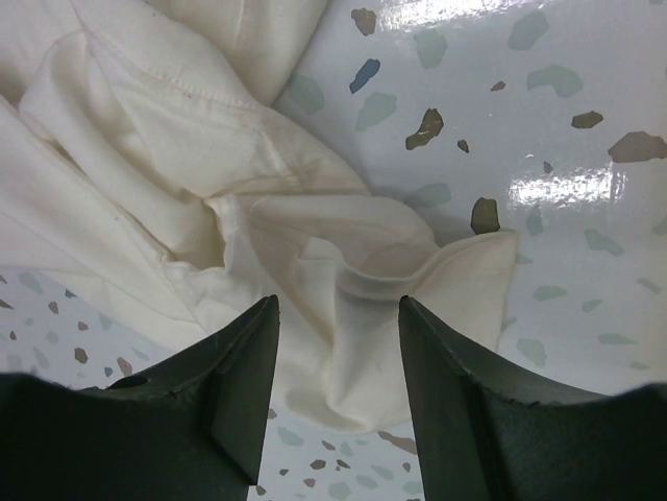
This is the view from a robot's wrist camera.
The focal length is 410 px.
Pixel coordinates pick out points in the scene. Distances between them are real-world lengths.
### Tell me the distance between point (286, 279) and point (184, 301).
5.0 cm

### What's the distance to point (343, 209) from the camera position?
17.3 cm

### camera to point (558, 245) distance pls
17.6 cm

